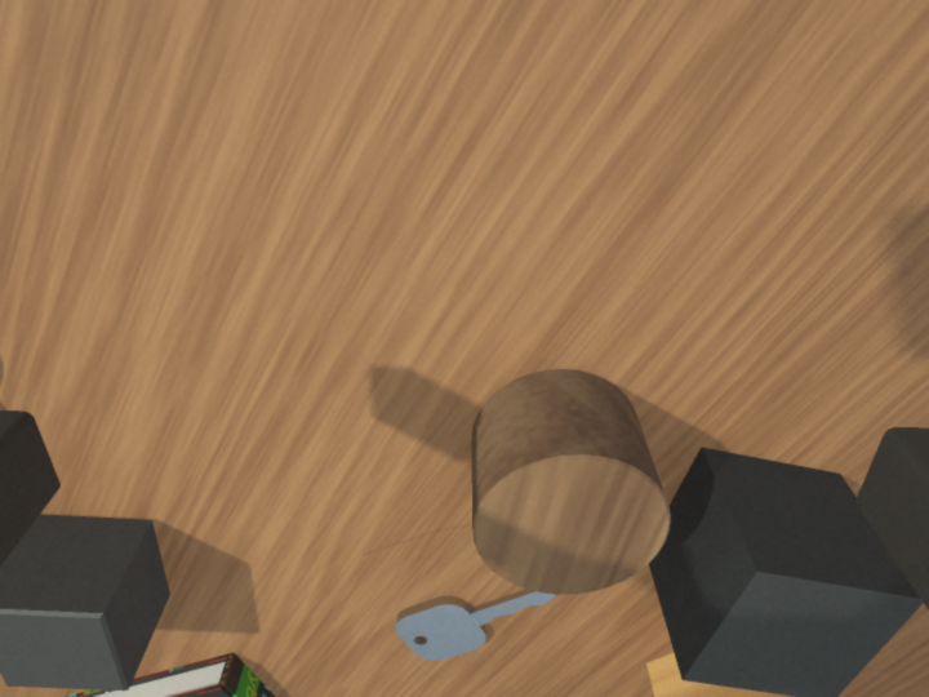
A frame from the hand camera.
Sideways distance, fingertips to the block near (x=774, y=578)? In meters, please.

Right: 0.060 metres.

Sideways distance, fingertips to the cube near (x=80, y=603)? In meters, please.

Left: 0.083 metres.

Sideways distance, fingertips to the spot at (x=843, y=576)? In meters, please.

Right: 0.074 metres.

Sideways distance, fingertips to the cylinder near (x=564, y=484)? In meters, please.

Right: 0.019 metres.

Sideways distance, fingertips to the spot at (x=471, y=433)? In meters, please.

Right: 0.002 metres.

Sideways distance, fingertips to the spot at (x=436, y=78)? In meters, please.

Left: 0.004 metres.

